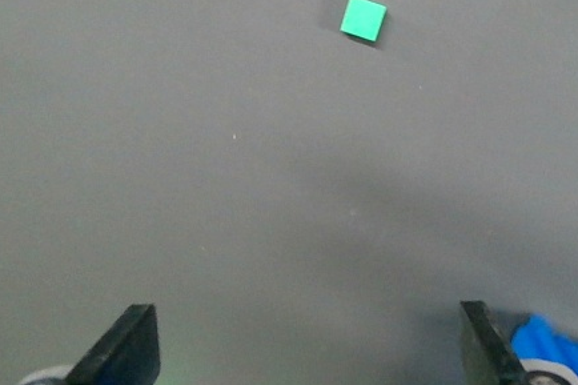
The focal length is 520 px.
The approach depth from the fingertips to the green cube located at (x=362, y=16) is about 36.1 cm.
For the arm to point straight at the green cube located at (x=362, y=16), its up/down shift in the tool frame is 15.5 cm up.
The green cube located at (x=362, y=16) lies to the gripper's right.
